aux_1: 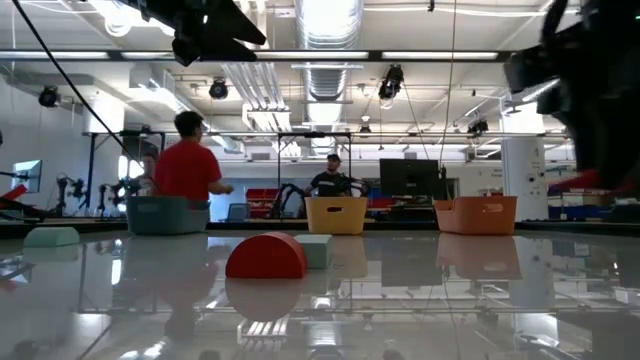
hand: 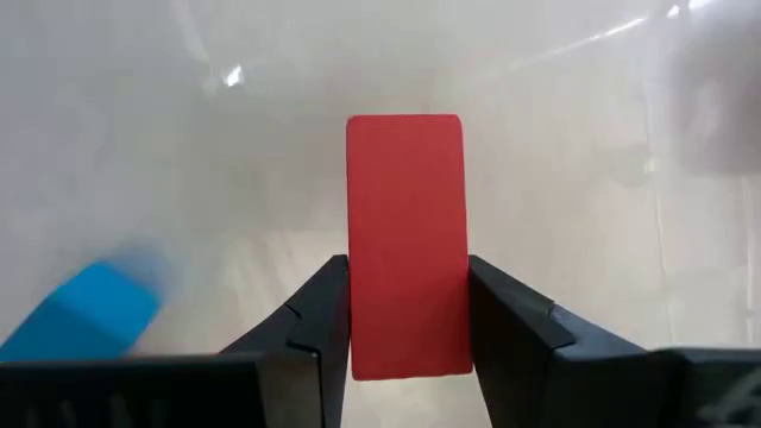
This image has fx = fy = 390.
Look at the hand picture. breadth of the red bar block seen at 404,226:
2.8 centimetres
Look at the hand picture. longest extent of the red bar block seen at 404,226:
6.2 centimetres
